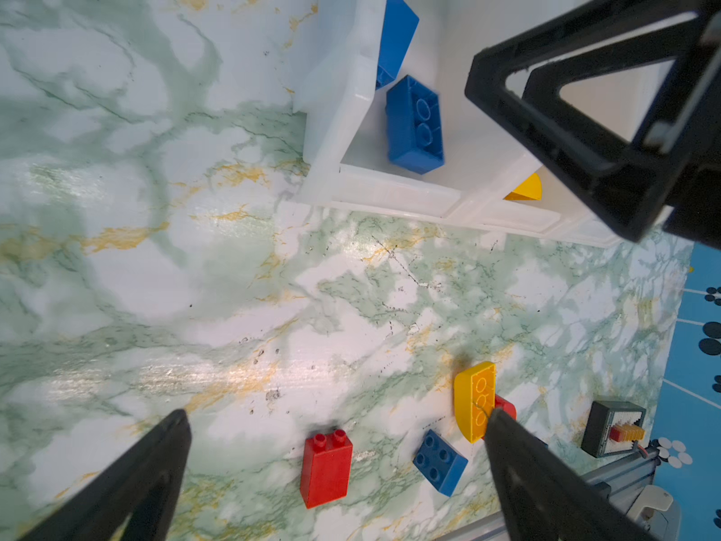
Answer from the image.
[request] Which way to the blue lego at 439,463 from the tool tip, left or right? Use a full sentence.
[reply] The blue lego at 439,463 lies to the gripper's right.
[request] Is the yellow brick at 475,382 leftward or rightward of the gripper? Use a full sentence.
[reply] For alignment with the yellow brick at 475,382, the direction of travel is right.
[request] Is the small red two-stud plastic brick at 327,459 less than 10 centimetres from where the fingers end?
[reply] No
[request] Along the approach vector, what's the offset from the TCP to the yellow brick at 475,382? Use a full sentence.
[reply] The yellow brick at 475,382 lies ahead of the gripper tips, along the gripper axis, by 128 millimetres.
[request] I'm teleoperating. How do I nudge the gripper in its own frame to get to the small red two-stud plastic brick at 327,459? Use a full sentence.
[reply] The hand-frame displacement from the fingertips to the small red two-stud plastic brick at 327,459 is 4 millimetres left, 130 millimetres down and 67 millimetres forward.
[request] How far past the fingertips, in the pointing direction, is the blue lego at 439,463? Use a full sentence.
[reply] Measured along the approach axis, the fingertips are short of the blue lego at 439,463 by 92 millimetres.
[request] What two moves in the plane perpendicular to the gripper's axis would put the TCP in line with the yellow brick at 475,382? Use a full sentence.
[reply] The alignment correction needed for the yellow brick at 475,382 in the gripper frame is 125 millimetres right and 129 millimetres down.
